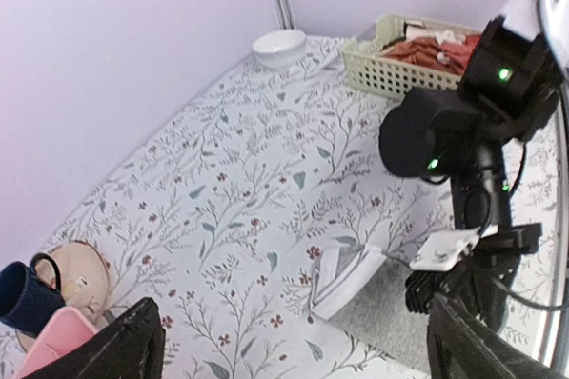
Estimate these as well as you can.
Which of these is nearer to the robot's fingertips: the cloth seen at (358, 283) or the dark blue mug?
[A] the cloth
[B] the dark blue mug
[A]
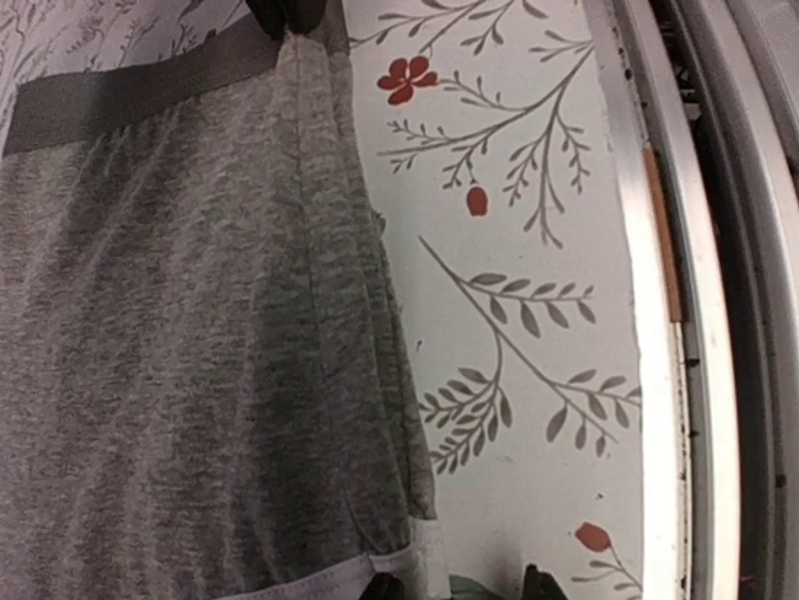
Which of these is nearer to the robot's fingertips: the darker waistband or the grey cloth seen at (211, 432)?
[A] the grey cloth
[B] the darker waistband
[A]
